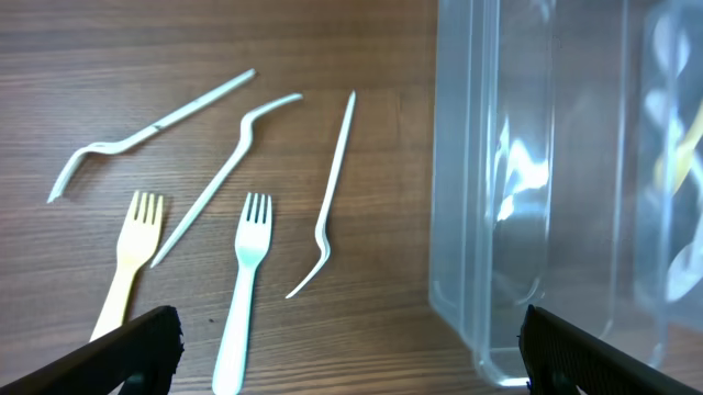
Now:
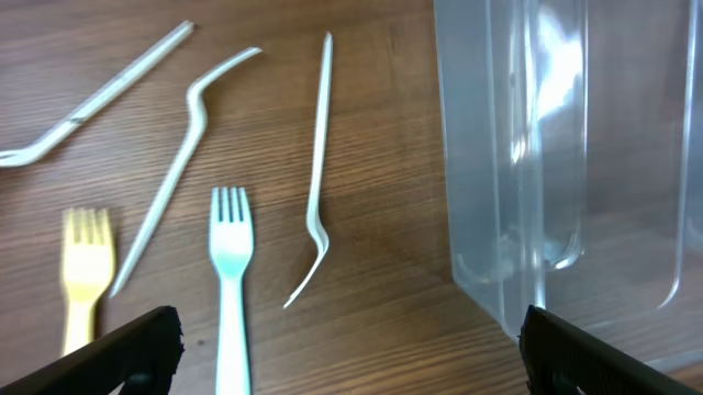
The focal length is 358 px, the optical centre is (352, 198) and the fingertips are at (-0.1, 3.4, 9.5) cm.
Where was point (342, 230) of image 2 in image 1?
[342, 244]
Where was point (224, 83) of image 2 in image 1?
[270, 117]
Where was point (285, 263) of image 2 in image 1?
[292, 264]
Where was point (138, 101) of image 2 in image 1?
[205, 120]
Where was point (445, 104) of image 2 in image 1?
[436, 156]
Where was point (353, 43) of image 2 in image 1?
[371, 101]
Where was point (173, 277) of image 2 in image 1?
[201, 260]
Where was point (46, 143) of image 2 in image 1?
[131, 140]
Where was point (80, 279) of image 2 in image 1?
[130, 249]
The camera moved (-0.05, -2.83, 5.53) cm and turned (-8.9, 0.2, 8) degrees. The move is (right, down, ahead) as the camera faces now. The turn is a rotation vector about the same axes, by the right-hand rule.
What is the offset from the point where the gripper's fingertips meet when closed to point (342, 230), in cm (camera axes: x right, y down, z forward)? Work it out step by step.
In image 1: (342, 244)
Lens distortion: small
Without the rotation = (342, 244) rotated by (8.9, -0.2, -8) degrees = (343, 189)
Shift in y = 189 − 230 = -41 px
Pixels from centre = 189 − 198 = -9 px
Depth = (focal length × move down − pixels from centre × move ahead) / shift = (358 × (-2.83) − (-9) × 5.53) / (-41) = (-1013.14 − (-49.77)) / (-41) = -963.37 / (-41) = 23.5 cm
Right of the camera = (x − centre x) × depth / focal length = (342 − 352) × 23.5 / 358 = -0.7 cm
Down from the camera = (y − centre y) × depth / focal length = (230 − 198) × 23.5 / 358 = 2.1 cm
From the fingertips = (right, down, depth) − fingertips = (-0.7, 2.1, 23.5) − (-0.1, 3.4, 9.5) = (-0.6, -1.3, 14.0) cm
Would the fingertips close on that exact spot? no
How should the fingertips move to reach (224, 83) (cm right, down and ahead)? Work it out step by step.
In image 1: (270, 117)
Lens distortion: small
Without the rotation = (270, 117) rotated by (8.9, -0.2, -8) degrees = (250, 69)
Shift in x = 250 − 224 = 26 px
Pixels from centre = 250 − 352 = -102 px
Depth = (focal length × move right − pixels from centre × move ahead) / shift = (358 × (-0.05) − (-102) × 5.53) / 26 = (-17.9 − (-564.06)) / 26 = 546.16 / 26 = 21.0 cm
Right of the camera = (x − centre x) × depth / focal length = (224 − 352) × 21.0 / 358 = -7.5 cm
Down from the camera = (y − centre y) × depth / focal length = (83 − 198) × 21.0 / 358 = -6.7 cm
From the fingertips = (right, down, depth) − fingertips = (-7.5, -6.7, 21.0) − (-0.1, 3.4, 9.5) = (-7.4, -10.1, 11.5) cm
Would the fingertips close on that exact spot? no
